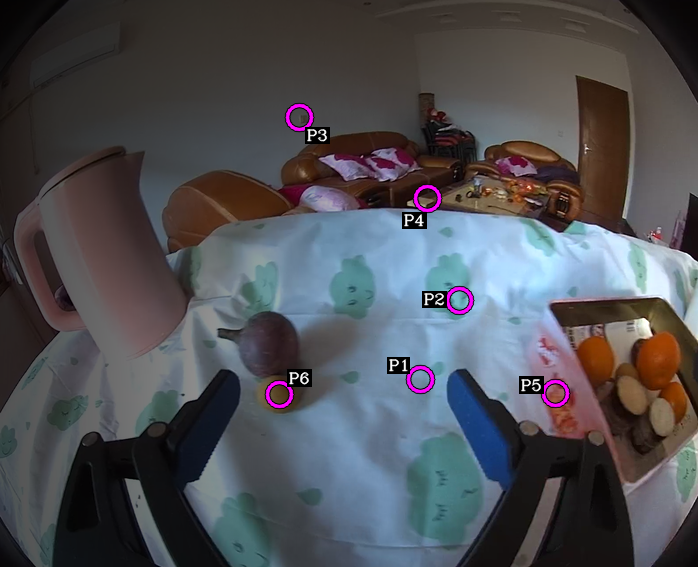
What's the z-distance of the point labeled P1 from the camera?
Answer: 7.0 inches.
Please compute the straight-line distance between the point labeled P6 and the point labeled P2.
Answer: 6.9 inches.
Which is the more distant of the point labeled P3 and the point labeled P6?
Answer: The point labeled P3.
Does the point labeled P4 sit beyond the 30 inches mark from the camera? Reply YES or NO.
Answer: YES.
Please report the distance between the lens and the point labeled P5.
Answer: 5.1 inches.
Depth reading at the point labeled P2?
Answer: 9.4 inches.
